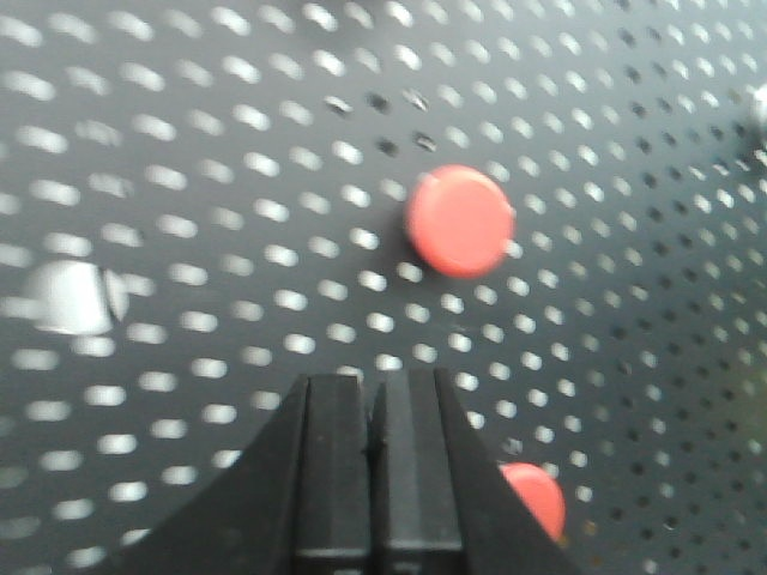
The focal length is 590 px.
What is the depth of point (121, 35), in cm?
18.6
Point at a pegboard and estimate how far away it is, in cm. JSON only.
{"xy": [623, 298], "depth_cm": 26.8}
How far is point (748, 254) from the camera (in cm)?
30.1
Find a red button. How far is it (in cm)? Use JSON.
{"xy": [461, 221], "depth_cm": 21.2}
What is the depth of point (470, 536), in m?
0.07
